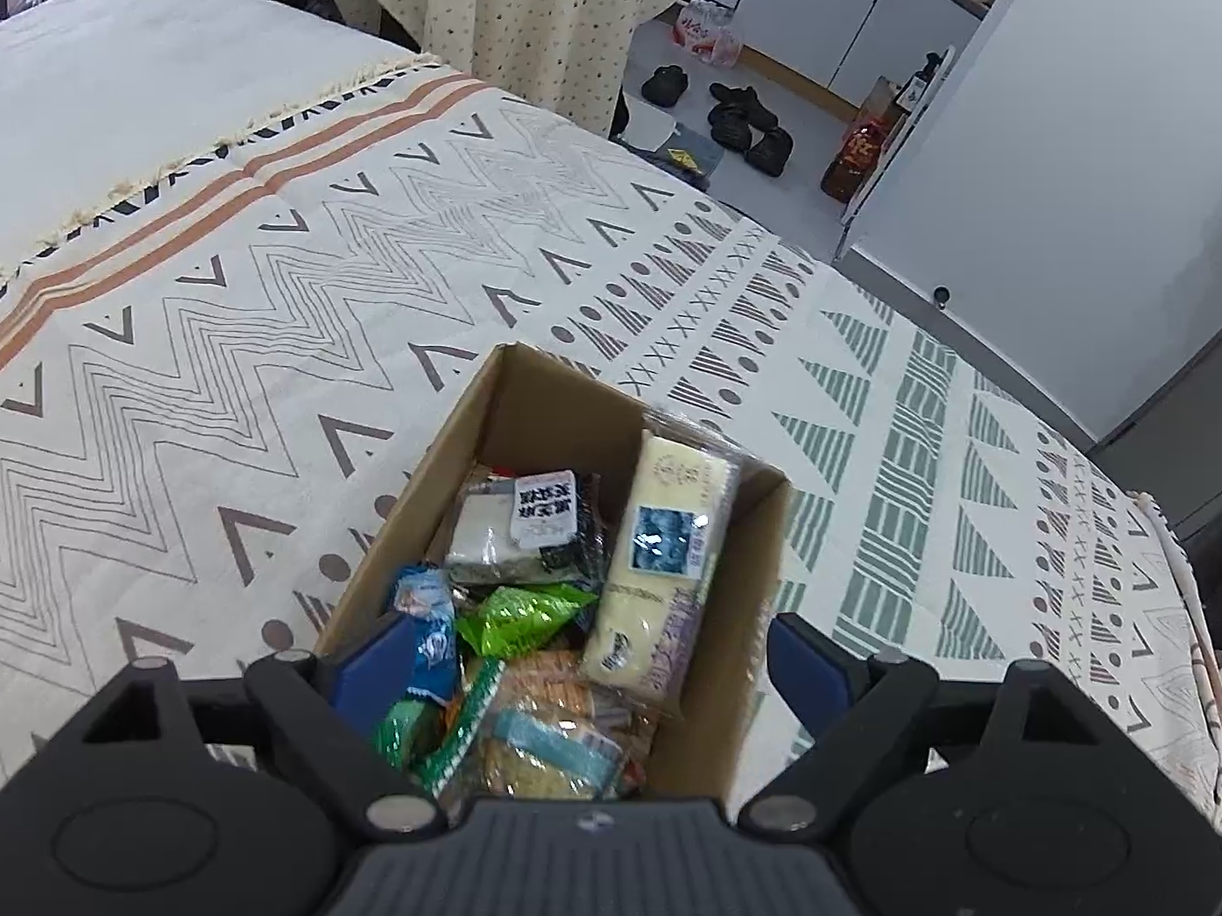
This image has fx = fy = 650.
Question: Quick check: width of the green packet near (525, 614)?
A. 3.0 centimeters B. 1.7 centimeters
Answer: A. 3.0 centimeters

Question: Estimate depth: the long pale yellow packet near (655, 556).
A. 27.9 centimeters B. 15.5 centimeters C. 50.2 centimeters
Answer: A. 27.9 centimeters

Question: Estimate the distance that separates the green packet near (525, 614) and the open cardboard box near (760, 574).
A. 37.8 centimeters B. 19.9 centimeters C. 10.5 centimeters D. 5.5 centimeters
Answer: C. 10.5 centimeters

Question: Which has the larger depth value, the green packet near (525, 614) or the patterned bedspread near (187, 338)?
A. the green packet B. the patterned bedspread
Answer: B. the patterned bedspread

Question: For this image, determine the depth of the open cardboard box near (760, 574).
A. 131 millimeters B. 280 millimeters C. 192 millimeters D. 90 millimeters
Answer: B. 280 millimeters

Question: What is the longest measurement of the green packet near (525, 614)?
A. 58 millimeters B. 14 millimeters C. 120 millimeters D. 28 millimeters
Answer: A. 58 millimeters

